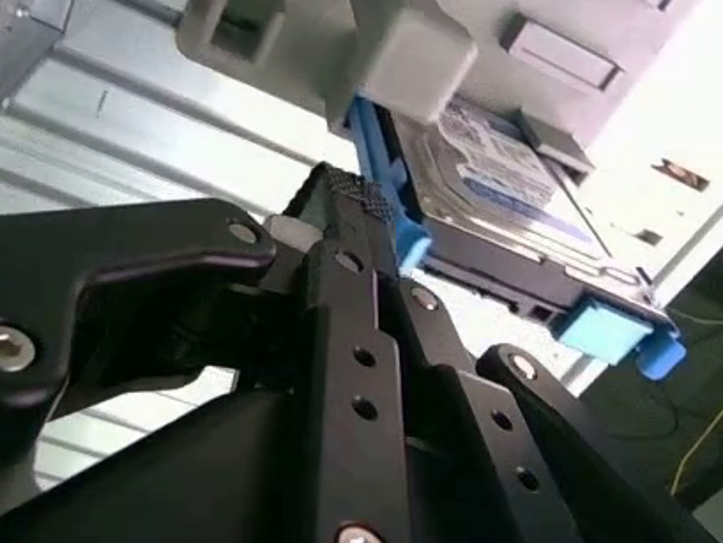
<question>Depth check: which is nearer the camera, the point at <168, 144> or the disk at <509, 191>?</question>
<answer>The disk at <509, 191>.</answer>
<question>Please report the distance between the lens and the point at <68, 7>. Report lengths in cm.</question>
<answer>~31 cm.</answer>
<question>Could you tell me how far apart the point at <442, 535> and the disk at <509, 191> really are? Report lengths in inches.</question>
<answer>~8 in.</answer>
